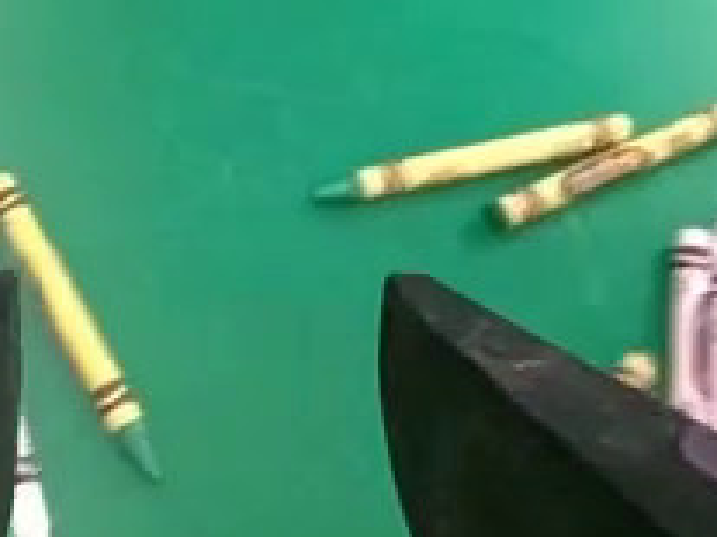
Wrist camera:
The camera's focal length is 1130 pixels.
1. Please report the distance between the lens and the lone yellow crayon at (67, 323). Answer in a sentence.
Measured from the camera, the lone yellow crayon at (67, 323) is 11.0 inches away.
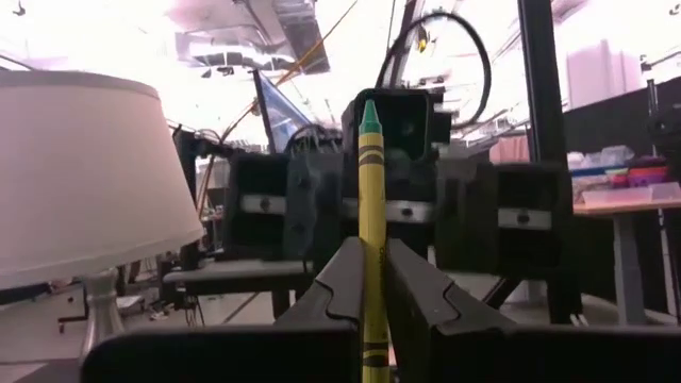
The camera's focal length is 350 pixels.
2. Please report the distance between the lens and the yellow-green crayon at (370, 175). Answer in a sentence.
Measured from the camera, the yellow-green crayon at (370, 175) is 4.4 inches away.
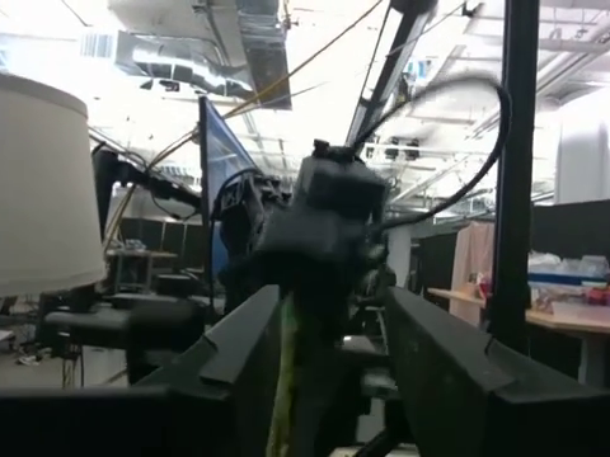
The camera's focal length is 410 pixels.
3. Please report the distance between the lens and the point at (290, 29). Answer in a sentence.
Measured from the camera, the point at (290, 29) is 128.6 inches away.
